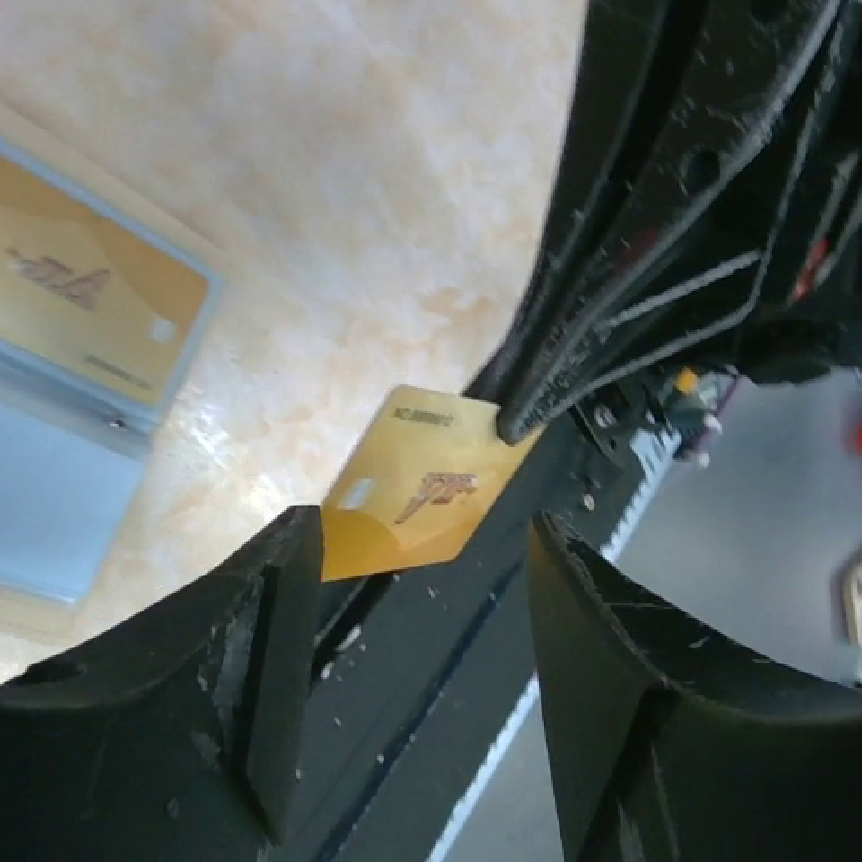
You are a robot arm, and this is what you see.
Along the camera's viewing axis, the gold card at (430, 467) is nineteen centimetres out.
